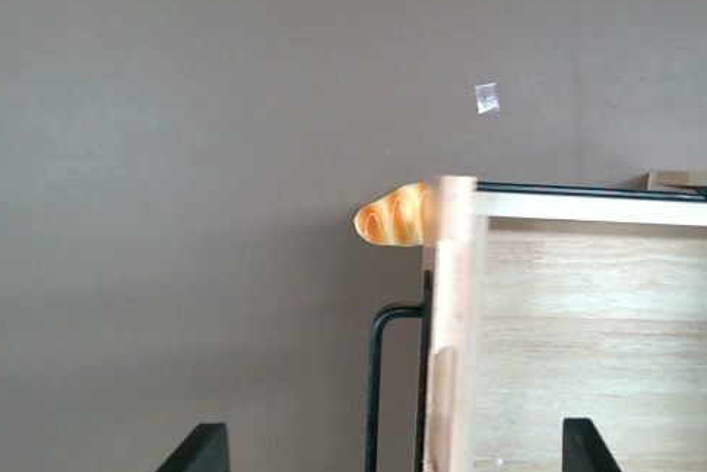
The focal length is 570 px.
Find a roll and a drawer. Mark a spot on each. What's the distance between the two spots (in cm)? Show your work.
Roll: at (393, 215), depth ≈ 55.7 cm
Drawer: at (634, 361), depth ≈ 40.3 cm
Difference in the image plane ≈ 21.1 cm
Depth difference = 55.7 - 40.3 = 15.4 cm
Total distance = √(difference in the image plane² + depth difference²) = √(21.1² + 15.4²) = 26.1 cm
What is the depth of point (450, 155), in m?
0.589
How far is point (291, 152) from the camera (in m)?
0.575
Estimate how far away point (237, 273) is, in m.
0.581
